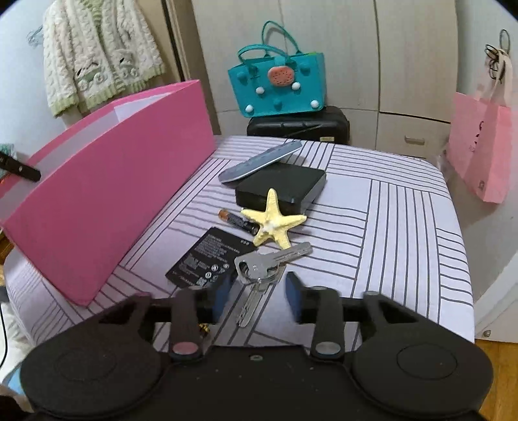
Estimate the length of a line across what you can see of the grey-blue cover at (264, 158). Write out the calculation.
Actual size ≈ 10.3 cm
Edge pixels: (219, 181), (300, 142)
Size in pixels = √((300 - 219)² + (181 - 142)²) = 90 px
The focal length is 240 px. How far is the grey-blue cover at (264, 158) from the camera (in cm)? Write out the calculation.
Depth = focal length · actual size / size in pixels = 240 · 10.3 / 90 = 27.5 cm
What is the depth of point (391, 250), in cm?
17.7
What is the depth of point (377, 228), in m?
0.197
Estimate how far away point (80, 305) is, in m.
0.167
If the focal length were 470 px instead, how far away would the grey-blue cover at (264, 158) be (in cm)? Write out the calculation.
Depth = focal length · actual size / size in pixels = 470 · 10.3 / 90 = 53.8 cm
